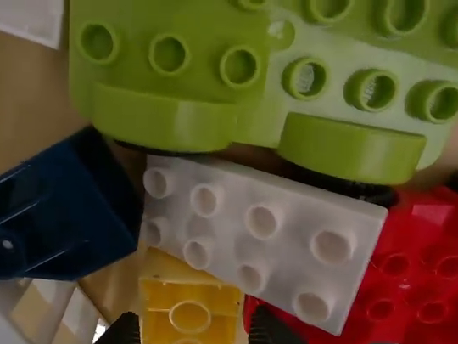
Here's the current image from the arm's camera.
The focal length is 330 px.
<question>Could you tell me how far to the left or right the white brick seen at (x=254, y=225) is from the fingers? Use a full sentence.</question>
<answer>The arm's lateral step to align the jaws with the white brick seen at (x=254, y=225) is 0.015 m to the right.</answer>
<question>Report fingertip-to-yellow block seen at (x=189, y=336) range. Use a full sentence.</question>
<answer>The distance separating the yellow block seen at (x=189, y=336) from the fingertips is 0.011 m.</answer>
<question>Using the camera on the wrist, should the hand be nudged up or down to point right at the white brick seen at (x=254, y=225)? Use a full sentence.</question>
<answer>In the wrist camera frame, the gripper points at the white brick seen at (x=254, y=225) by going up.</answer>
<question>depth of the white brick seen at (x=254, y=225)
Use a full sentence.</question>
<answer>The camera is separated from the white brick seen at (x=254, y=225) by 0.082 m.</answer>
